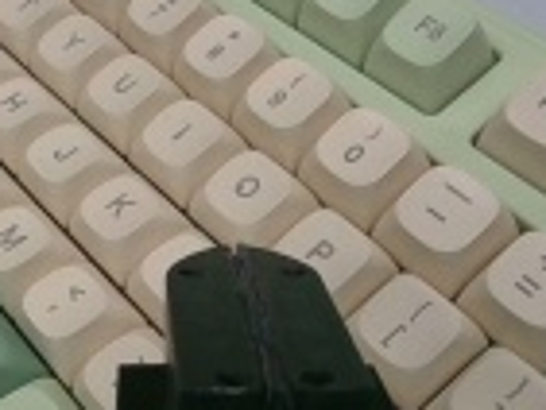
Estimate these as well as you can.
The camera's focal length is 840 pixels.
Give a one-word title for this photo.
Keyboard
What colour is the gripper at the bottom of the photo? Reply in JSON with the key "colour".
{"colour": "black"}
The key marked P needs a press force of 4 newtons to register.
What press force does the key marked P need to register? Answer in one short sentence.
The key marked P needs a press force of 4 newtons.
What's the distance from my viewpoint to the spot at pixel (400, 52) (centimeters)?
16.3
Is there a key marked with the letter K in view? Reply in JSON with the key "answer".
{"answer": "yes"}
Please tell me the depth of the spot at pixel (13, 342) as seen from the camera. Give it in centimeters.
14.1
Camera-to-keyboard at (350, 164) range (centimeters)?
15.1
